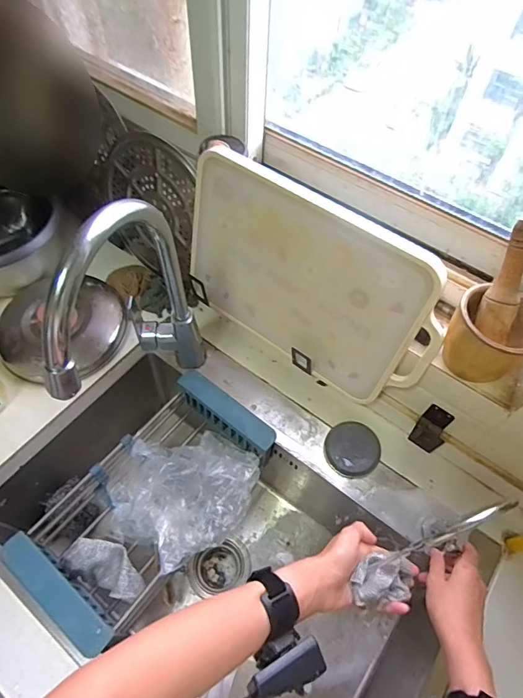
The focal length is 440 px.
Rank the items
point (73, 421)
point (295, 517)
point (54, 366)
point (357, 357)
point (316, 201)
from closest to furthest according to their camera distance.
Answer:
1. point (54, 366)
2. point (316, 201)
3. point (357, 357)
4. point (73, 421)
5. point (295, 517)

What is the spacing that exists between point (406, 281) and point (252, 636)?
0.402 meters

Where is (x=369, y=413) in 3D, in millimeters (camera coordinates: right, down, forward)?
(177, 105, 717)

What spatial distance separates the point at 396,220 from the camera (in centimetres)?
67.5

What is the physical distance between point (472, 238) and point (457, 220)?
3.4cm

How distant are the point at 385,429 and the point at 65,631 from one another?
0.525 metres

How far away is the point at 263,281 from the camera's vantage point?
66.2 centimetres

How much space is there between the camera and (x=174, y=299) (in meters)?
0.623

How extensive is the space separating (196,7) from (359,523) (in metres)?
0.679

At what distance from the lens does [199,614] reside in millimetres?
355

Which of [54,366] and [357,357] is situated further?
[357,357]

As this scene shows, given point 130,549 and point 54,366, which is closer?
point 54,366

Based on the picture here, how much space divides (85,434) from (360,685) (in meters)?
0.604

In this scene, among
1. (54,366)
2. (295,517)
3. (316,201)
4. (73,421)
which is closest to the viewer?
(54,366)

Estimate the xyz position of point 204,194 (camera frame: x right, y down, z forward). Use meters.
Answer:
(-0.084, -0.226, 0.641)

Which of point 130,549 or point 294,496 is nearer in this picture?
point 130,549

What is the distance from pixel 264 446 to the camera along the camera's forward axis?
2.291 ft

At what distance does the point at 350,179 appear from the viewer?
676 millimetres

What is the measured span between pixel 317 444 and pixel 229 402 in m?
0.161

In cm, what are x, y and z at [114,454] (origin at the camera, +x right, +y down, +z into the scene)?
(-23.5, 16.8, 70.1)

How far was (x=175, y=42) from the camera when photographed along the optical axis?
64.3cm

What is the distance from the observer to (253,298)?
701mm

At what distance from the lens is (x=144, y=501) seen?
649mm
